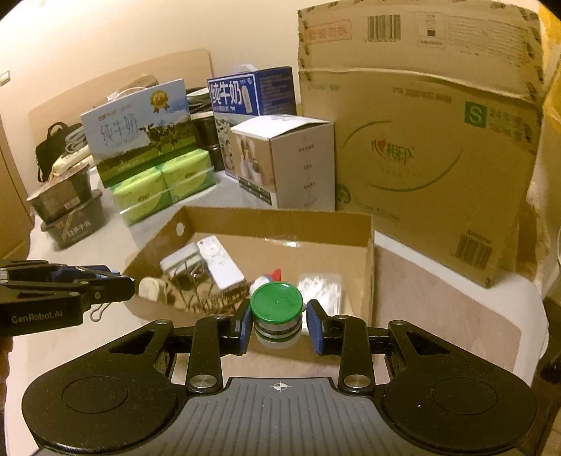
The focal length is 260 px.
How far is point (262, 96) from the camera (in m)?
0.44
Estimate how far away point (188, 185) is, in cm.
62.5
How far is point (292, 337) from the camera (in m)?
0.13
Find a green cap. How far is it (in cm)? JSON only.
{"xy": [277, 303], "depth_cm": 13.2}
